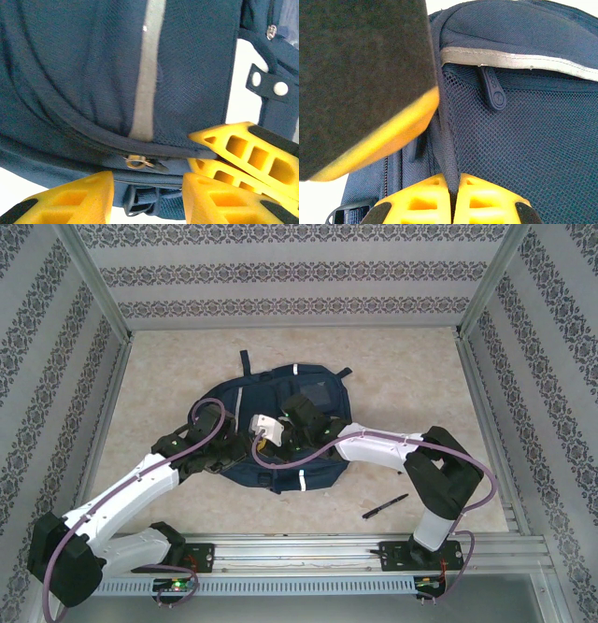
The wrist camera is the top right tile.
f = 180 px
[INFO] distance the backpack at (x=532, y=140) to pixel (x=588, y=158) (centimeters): 5.5
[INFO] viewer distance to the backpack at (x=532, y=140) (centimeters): 13.3
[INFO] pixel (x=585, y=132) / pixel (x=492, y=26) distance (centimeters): 12.0
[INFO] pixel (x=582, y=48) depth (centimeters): 15.1
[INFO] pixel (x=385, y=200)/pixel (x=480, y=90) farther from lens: pixel (x=480, y=90)
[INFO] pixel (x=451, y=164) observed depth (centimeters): 7.9
